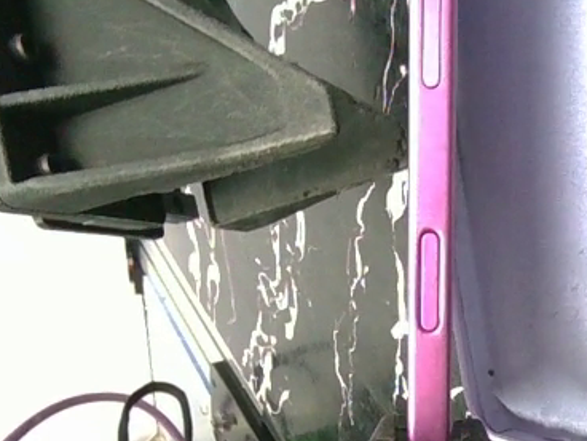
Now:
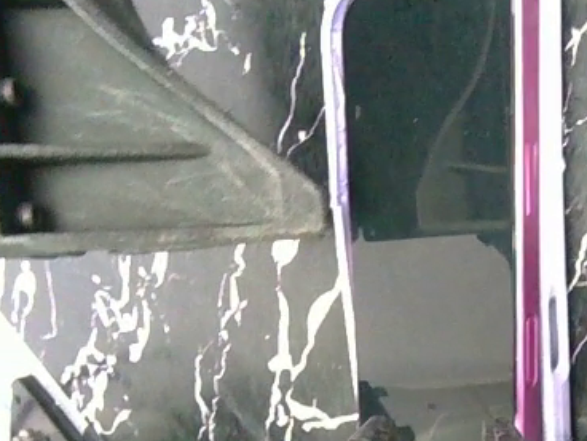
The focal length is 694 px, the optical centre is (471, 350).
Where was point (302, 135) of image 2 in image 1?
[402, 69]
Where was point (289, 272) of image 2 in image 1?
[401, 227]
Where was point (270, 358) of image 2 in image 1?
[392, 325]
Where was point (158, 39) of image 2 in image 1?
[284, 3]
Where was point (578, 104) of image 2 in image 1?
out of view
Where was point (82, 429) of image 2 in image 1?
[260, 409]
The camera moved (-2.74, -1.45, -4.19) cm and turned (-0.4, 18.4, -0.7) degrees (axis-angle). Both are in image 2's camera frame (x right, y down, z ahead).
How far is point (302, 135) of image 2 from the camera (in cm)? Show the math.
Same point in image 1: (402, 69)
Lens distortion: small
With the camera's turn undone = (402, 69) rotated by (0.4, -18.4, 0.7) degrees = (164, 36)
Parallax in x = 164 − 302 = -138 px
Pixels from centre = 164 − 471 = -307 px
Depth = (focal length × move right − pixels from centre × move ahead) ÷ parallax = (694 × (-2.74) − (-307) × (-4.19)) ÷ (-138) = (-1901.56 − 1286.33) ÷ (-138) = -3187.89 ÷ (-138) = 23.1 cm
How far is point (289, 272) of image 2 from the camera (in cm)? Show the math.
Same point in image 1: (401, 227)
Lens distortion: small
With the camera's turn undone = (401, 227) rotated by (0.4, -18.4, 0.7) degrees = (161, 208)
Parallax in x = 161 − 289 = -128 px
Pixels from centre = 161 − 471 = -310 px
Depth = (focal length × move right − pixels from centre × move ahead) ÷ parallax = (694 × (-2.74) − (-310) × (-4.19)) ÷ (-128) = (-1901.56 − 1298.9) ÷ (-128) = -3200.46 ÷ (-128) = 25.0 cm
